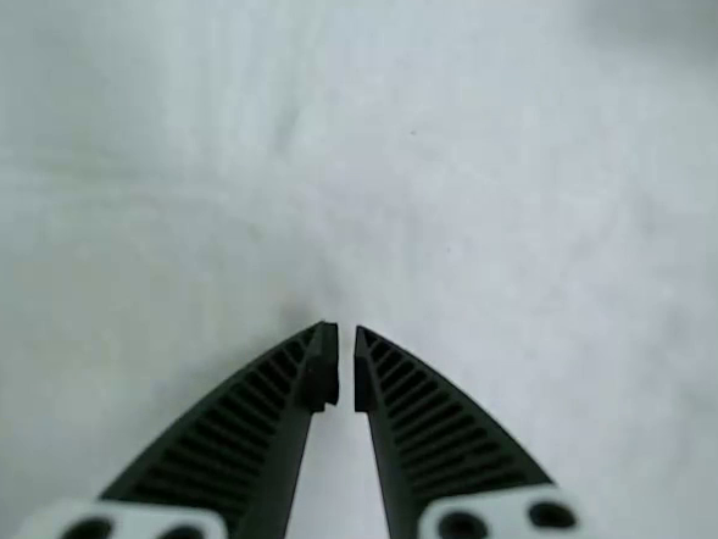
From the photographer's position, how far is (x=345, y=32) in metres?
0.139

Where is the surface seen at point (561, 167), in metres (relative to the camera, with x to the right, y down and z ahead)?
(0.050, -0.025, 0.136)

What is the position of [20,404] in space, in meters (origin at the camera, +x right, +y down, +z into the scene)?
(-0.088, 0.035, 0.144)

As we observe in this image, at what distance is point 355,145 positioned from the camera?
13.9cm

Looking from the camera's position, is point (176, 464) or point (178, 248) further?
point (178, 248)

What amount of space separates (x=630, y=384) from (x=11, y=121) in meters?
0.171

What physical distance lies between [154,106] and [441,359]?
0.320ft

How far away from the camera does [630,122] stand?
0.443ft

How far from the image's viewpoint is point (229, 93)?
14.1cm

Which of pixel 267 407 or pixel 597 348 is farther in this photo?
pixel 597 348

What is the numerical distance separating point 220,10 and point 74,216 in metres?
0.065

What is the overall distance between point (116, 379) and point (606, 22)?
0.153 m

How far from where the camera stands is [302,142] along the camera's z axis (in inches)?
5.50

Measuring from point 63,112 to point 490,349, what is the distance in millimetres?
125

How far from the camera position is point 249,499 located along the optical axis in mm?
83

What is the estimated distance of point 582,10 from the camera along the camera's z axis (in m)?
0.136

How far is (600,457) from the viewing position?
5.33 inches

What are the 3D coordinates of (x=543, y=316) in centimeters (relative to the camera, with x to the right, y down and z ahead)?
(4.6, 1.2, 13.6)

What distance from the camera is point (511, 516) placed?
73 millimetres

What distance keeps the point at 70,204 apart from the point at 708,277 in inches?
6.35

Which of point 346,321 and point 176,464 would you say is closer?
point 176,464
